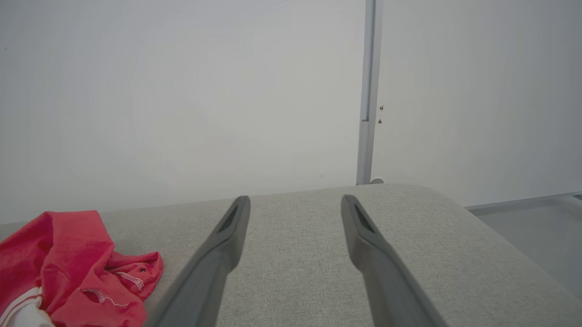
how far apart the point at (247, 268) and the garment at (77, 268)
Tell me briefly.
approx 174 millimetres
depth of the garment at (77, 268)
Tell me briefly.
Estimated at 220 millimetres.
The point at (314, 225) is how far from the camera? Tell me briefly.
About 354 millimetres from the camera.
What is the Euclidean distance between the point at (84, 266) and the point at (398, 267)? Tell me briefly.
Approximately 297 millimetres.
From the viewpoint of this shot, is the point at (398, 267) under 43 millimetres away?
No.
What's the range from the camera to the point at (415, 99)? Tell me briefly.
Approximately 639 millimetres.
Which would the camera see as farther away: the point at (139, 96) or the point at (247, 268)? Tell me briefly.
That would be the point at (139, 96).
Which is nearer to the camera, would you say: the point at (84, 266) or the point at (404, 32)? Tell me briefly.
It's the point at (84, 266).
